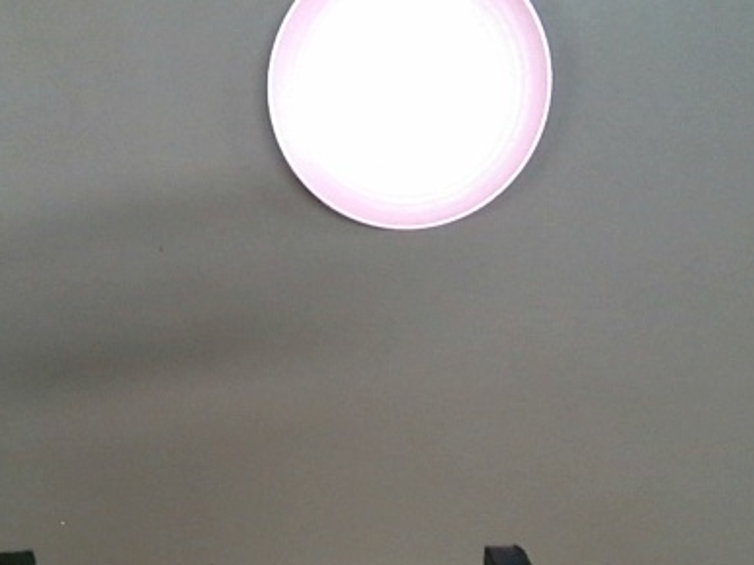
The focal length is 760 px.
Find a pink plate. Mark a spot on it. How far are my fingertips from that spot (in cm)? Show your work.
Where the fingertips would meet: at (261, 560), depth: about 16.4 cm
Pink plate: at (409, 71), depth: about 53.2 cm
Forward = object depth - fingertip depth = 53.2 - 16.4 = 36.8 cm
Right of the fingertips: about 8.0 cm
Down from the fingertips: about -21.0 cm
Straight-line distance = sqrt(forward^2 + right^2 + down^2) = sqrt(36.8^2 + 8.0^2 + (-21.0)^2) = 43.1 cm
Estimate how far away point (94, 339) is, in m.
0.600
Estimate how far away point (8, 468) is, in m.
0.631
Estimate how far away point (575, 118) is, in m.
0.543
